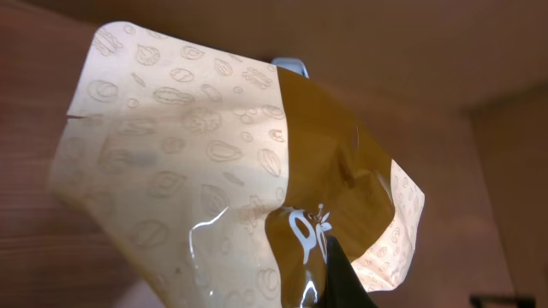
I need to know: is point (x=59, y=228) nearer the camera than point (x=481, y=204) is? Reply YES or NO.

YES

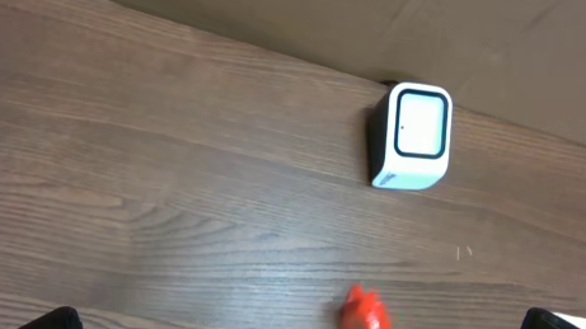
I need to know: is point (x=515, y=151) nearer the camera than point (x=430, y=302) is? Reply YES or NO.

NO

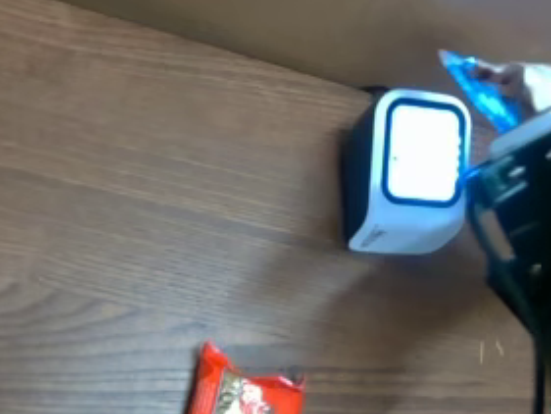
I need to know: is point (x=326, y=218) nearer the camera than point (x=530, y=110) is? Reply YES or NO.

NO

